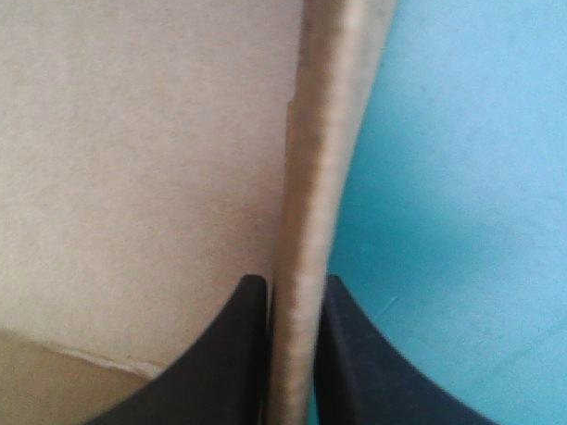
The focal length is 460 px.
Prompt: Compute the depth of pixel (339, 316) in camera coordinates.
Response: About 97 mm from the camera.

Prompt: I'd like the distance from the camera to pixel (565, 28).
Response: About 144 mm.

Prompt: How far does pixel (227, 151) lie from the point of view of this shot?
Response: It's 163 mm away.

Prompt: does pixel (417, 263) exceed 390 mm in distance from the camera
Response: No.

